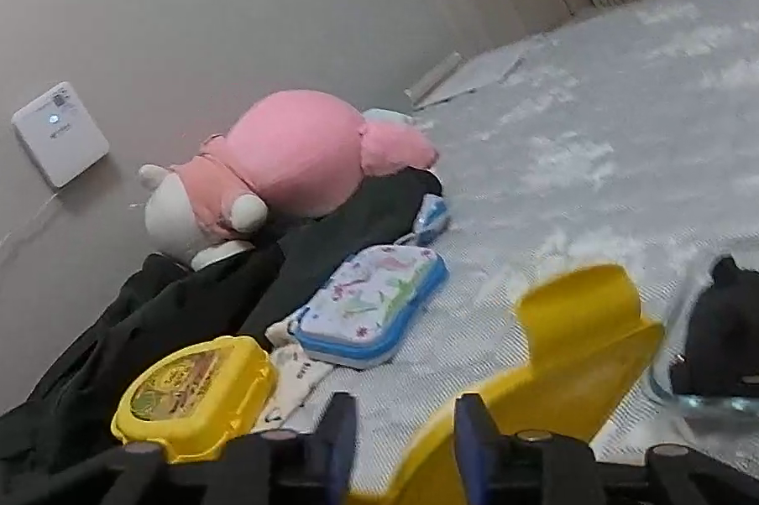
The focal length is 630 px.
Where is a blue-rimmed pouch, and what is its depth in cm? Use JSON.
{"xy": [372, 313], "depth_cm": 59.6}
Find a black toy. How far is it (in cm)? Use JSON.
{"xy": [733, 338], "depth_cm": 29.5}
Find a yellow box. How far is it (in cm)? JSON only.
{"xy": [191, 388], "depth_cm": 58.4}
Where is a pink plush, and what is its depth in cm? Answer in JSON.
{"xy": [288, 166], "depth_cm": 93.9}
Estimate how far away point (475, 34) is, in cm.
169.4
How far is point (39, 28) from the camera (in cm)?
94.1
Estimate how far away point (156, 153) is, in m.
1.104
